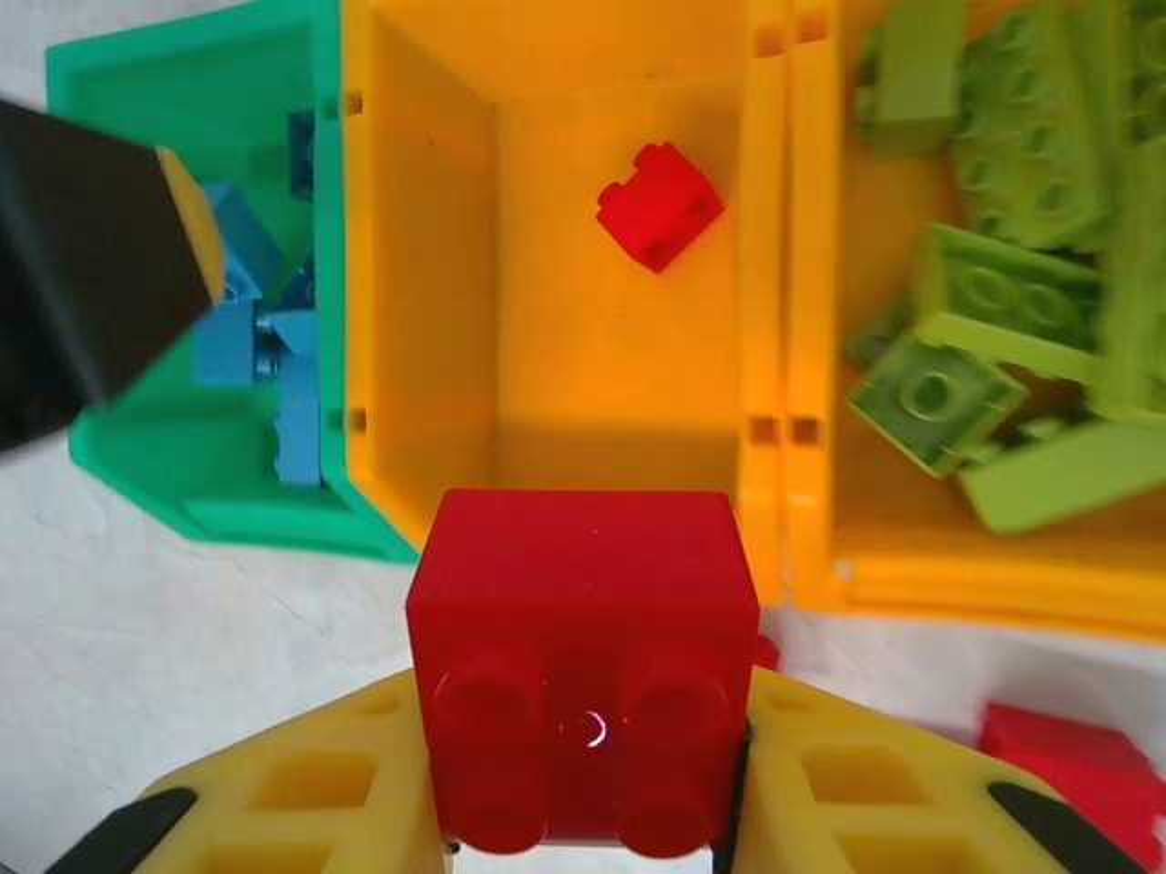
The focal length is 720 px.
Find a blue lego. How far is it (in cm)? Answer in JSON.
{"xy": [252, 254], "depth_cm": 23.5}
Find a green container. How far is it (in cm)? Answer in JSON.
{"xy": [204, 86], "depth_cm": 24.2}
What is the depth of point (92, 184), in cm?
14.0
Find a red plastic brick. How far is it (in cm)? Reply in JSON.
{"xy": [1090, 763], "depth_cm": 19.4}
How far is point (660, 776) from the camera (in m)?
0.069
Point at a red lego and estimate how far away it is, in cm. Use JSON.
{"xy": [585, 619], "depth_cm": 6.5}
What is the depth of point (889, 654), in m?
0.234
